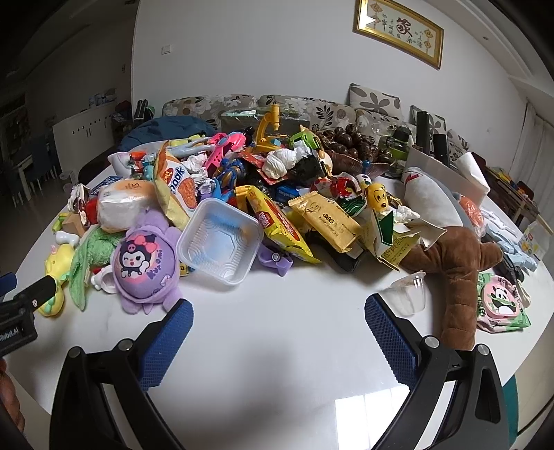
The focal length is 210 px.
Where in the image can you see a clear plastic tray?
[219,241]

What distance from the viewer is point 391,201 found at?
38.1 centimetres

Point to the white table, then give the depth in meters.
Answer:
[277, 329], 0.184 meters

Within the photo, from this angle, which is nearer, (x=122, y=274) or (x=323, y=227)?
(x=122, y=274)

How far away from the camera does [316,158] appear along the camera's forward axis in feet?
1.035

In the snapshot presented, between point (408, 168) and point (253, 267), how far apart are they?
442 mm

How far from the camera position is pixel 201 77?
1251 mm

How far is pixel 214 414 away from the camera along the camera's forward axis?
0.118m

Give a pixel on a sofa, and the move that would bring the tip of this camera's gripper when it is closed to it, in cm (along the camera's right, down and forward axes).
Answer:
[312,107], offset (25.0, -104.1, 124.3)

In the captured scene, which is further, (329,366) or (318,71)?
(318,71)

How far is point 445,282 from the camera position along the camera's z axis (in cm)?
20.8

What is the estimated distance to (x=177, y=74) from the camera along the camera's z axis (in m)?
1.204

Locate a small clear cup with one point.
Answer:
(409,294)

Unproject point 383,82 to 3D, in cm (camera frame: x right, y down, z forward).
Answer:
(94.3, -142.4, 135.1)

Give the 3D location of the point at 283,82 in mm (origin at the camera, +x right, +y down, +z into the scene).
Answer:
(33, -1257, 1352)

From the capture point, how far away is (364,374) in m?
0.152

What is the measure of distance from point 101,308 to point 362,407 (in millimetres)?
276

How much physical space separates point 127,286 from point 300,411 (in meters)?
0.180

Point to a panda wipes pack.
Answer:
(502,301)

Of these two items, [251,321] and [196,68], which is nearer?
[251,321]

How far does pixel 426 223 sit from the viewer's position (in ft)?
0.669

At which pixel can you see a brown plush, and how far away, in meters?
(454, 267), 0.201 meters
